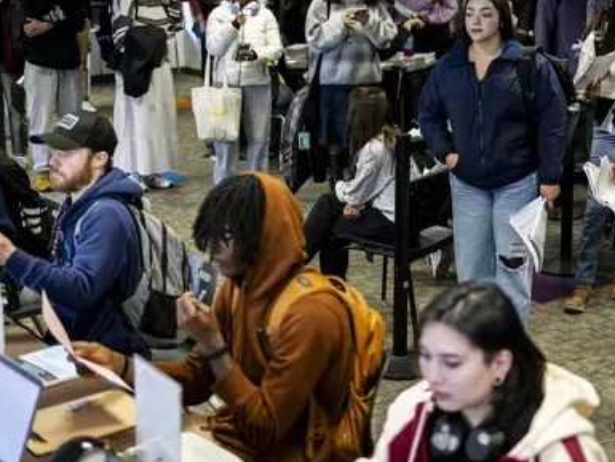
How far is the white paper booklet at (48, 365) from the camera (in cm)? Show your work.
Edge pixels: (22, 367), (68, 353)
Physical size: about 12.4 cm
Size in pixels = sqrt((68 - 22)^2 + (367 - 353)^2) = 48 px
Focal length: about 1270 px
Depth = focal length * physical size / size in pixels = 1270 * 12.4 / 48 = 328.1 cm
